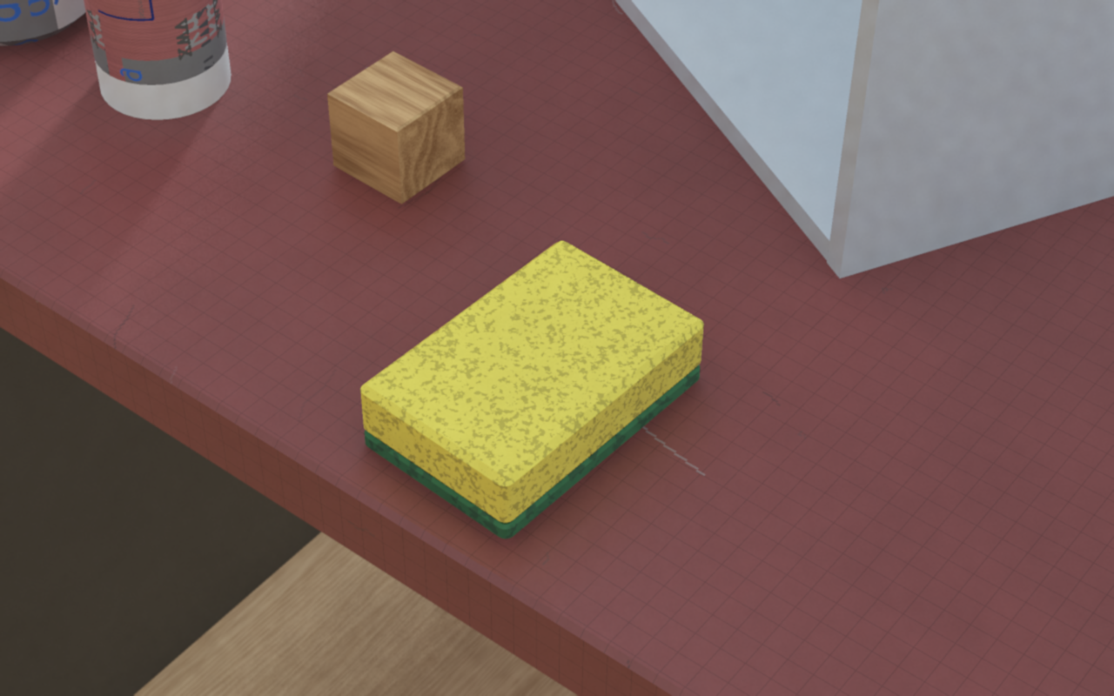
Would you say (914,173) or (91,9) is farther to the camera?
(91,9)

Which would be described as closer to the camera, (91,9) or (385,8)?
(91,9)

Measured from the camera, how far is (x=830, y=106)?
2.288 ft

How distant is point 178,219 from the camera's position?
2.177 ft

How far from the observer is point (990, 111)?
0.622m

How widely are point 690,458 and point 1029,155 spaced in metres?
0.158

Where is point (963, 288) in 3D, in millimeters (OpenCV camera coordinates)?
(131, -19, 642)

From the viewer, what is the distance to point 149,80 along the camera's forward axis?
69.1 cm

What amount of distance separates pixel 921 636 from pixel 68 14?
0.393 metres

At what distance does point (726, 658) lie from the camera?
0.534 metres

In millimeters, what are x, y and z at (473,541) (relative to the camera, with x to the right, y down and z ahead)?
(-23, 55, 563)

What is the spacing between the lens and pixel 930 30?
588 mm

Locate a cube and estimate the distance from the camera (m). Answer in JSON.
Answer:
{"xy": [397, 126], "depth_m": 0.649}

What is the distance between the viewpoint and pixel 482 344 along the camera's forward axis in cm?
58.5

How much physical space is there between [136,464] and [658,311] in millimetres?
1004

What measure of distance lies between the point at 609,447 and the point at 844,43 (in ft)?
0.716

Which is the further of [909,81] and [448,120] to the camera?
[448,120]

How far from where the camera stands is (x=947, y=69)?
60.2cm
